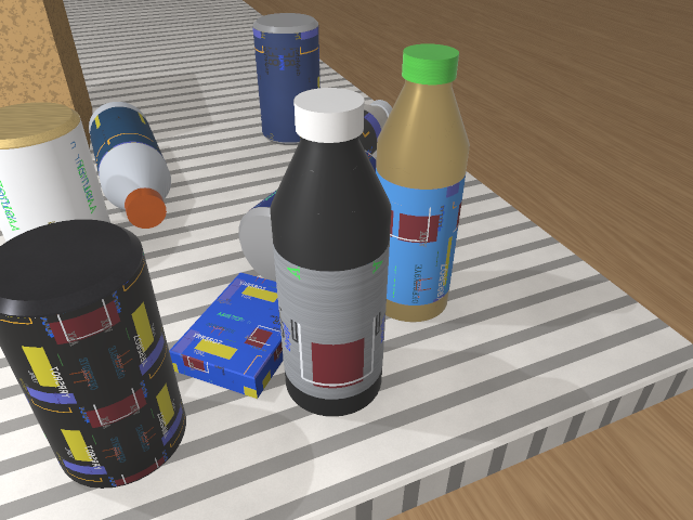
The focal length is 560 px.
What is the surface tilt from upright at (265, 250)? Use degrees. approx. 0 deg
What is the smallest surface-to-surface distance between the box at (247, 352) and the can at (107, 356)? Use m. approx. 0.016 metres
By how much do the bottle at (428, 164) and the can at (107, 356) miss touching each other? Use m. approx. 0.145 metres
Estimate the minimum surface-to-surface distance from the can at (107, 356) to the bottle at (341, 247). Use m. approx. 0.059 metres
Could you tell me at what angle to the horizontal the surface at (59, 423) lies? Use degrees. approx. 90 deg
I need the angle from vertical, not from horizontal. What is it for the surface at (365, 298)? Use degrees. approx. 0 deg
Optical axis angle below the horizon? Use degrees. approx. 36 deg
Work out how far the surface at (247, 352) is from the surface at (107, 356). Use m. approx. 0.109 metres
